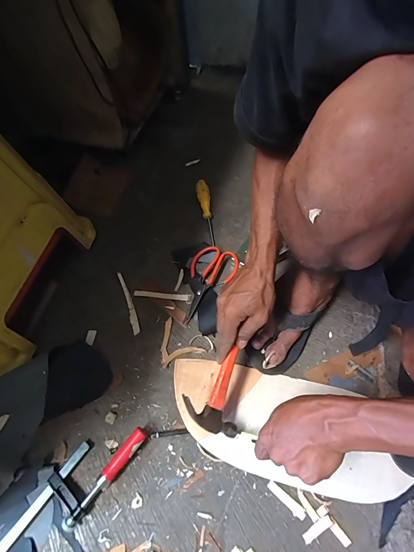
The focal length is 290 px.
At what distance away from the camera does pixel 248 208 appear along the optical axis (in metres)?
0.71

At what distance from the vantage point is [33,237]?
49.1 cm

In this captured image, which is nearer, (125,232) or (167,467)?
(167,467)

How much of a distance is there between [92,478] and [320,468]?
0.34 m

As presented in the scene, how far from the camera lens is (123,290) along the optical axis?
0.60 meters

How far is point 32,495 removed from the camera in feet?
1.45

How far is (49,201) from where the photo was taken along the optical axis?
52.9 cm

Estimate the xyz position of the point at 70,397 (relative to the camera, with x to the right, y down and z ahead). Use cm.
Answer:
(-23.7, 21.1, 50.3)

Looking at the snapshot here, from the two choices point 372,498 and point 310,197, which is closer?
point 310,197

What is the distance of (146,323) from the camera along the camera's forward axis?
566mm

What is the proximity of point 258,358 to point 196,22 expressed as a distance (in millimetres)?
1017

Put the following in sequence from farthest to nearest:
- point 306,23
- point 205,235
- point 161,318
1. point 205,235
2. point 161,318
3. point 306,23

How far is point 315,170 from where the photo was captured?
0.624 feet

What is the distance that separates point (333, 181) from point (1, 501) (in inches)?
24.24

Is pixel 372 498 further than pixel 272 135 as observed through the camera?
Yes

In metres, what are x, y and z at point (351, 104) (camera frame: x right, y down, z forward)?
(0.086, -0.101, 0.172)

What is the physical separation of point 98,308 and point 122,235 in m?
0.19

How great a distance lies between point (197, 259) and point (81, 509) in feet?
1.50

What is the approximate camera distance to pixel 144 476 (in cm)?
45.2

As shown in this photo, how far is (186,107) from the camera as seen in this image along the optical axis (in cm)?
92.1

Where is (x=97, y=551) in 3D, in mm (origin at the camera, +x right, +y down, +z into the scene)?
(-154, 389, 410)

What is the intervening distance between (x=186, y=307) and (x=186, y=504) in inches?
12.43

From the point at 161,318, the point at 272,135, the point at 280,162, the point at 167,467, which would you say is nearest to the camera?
the point at 272,135
